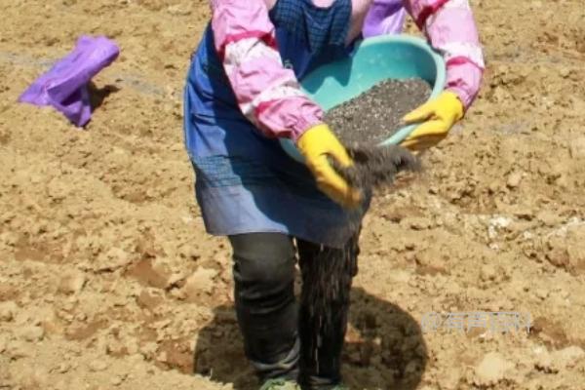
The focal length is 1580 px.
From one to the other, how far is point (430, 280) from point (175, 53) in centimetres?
331

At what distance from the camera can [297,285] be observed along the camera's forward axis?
534 centimetres

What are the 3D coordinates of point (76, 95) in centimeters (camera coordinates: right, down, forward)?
(-102, -47, 749)

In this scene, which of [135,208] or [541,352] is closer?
[541,352]

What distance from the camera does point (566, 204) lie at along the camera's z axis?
6.18m

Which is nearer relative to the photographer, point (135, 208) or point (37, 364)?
point (37, 364)

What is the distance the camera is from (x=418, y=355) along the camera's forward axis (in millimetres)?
4956

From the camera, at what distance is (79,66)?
7585 mm

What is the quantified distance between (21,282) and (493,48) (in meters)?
3.42

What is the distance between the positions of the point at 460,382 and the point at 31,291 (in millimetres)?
1549

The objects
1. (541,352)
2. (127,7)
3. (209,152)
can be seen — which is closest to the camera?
(209,152)

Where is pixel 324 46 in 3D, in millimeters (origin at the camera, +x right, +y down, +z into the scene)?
(77, -362, 3837)

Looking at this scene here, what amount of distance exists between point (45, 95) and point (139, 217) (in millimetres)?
1585

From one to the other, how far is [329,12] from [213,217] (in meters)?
0.60

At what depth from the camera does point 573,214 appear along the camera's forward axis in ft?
19.8

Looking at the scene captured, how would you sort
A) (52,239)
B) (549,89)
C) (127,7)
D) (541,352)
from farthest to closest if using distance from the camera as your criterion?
(127,7) → (549,89) → (52,239) → (541,352)

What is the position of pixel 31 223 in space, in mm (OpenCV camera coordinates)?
(-989, 109, 5982)

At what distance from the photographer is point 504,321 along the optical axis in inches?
201

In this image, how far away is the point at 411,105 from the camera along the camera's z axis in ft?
12.5

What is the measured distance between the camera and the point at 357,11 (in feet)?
12.3

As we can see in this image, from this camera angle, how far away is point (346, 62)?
3.99 m

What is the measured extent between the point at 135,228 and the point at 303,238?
1.99 m
